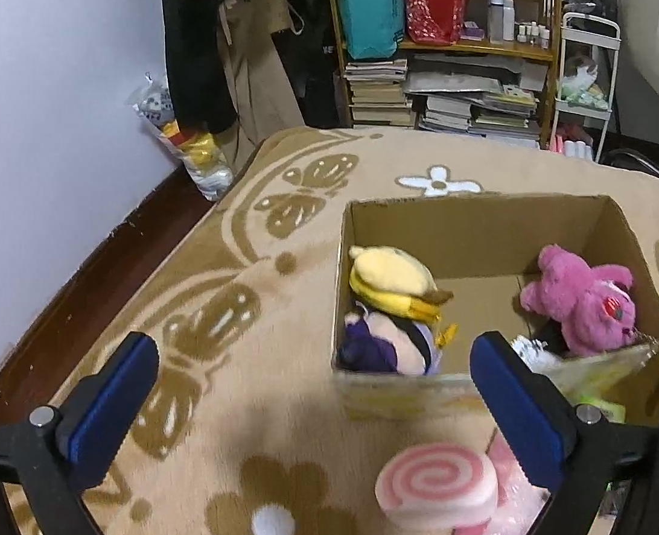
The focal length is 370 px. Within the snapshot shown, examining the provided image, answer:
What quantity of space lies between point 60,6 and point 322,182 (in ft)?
3.15

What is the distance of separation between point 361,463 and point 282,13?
3.797ft

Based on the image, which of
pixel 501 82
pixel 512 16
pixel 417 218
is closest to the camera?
pixel 417 218

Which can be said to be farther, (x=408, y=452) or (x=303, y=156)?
(x=303, y=156)

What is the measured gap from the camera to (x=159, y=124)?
1.01 meters

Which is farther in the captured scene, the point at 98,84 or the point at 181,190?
the point at 181,190

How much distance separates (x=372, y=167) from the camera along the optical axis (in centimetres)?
52.2

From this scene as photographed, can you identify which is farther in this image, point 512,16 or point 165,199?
point 165,199

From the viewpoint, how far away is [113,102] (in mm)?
940

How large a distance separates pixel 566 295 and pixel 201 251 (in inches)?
16.39

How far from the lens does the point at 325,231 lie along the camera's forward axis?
0.43m

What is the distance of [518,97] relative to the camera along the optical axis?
3.241 feet

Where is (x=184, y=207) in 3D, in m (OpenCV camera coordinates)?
(-0.553, -0.220, 1.332)

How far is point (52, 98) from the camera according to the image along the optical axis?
74.8 cm

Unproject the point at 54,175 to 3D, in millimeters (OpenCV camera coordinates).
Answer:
(-793, -245, 833)

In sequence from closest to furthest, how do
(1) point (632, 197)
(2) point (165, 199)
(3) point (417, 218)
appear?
1. (3) point (417, 218)
2. (1) point (632, 197)
3. (2) point (165, 199)

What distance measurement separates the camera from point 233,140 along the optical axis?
1.14 meters

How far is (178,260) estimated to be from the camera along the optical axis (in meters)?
0.46

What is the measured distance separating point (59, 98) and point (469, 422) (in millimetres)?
1171

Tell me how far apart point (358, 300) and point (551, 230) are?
0.19 m

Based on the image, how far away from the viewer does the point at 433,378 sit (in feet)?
0.65

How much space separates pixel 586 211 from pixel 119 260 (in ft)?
4.17

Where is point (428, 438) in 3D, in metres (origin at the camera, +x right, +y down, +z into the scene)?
(0.081, 0.141, 0.274)
